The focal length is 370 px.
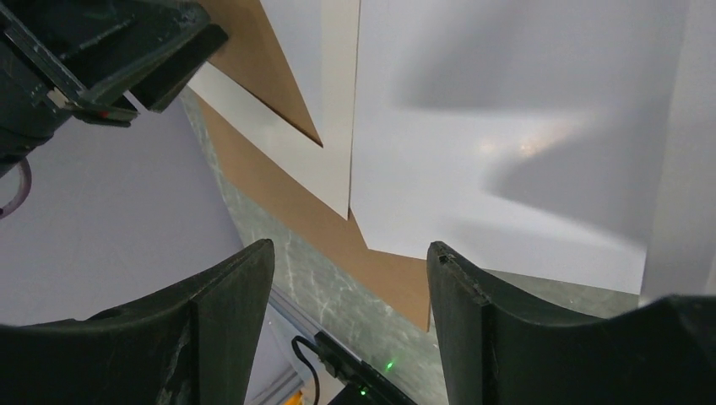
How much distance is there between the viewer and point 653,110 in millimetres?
105

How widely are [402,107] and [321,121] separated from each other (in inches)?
2.79

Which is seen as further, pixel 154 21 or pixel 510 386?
pixel 154 21

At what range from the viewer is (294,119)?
0.25 m

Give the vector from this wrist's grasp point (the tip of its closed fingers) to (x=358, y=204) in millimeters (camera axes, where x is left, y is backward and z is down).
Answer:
(-2, -97, -16)

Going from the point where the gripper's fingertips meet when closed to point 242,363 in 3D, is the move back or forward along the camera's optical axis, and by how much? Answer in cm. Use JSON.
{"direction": "back", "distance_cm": 3.9}

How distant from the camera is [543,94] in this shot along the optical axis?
4.93 inches

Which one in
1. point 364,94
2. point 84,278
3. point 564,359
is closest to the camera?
point 564,359

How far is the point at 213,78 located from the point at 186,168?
0.630 ft

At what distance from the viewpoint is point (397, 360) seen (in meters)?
0.33

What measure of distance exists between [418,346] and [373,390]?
135 millimetres

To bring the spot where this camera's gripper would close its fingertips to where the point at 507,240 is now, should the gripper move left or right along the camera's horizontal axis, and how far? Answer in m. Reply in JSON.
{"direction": "right", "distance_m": 0.072}

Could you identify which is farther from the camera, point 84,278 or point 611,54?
point 84,278

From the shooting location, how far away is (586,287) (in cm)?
15.0

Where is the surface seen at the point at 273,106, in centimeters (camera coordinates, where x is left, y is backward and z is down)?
(6.6, -26.6, -6.8)

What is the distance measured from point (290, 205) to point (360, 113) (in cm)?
15.7

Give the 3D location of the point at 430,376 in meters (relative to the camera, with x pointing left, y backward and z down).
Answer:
(-0.054, -0.298, 0.144)

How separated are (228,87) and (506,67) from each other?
246 millimetres

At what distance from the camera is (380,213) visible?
0.23 meters

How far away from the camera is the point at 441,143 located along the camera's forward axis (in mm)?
168

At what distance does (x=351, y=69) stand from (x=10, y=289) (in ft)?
1.46

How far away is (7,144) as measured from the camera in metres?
0.21

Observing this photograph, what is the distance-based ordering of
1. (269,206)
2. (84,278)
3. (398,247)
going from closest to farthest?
(398,247), (269,206), (84,278)

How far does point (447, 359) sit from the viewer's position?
0.11 m

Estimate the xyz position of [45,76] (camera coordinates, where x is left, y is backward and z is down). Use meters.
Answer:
(0.170, -0.193, -0.066)

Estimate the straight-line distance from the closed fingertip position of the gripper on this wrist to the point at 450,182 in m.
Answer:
0.06

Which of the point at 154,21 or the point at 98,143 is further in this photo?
the point at 98,143
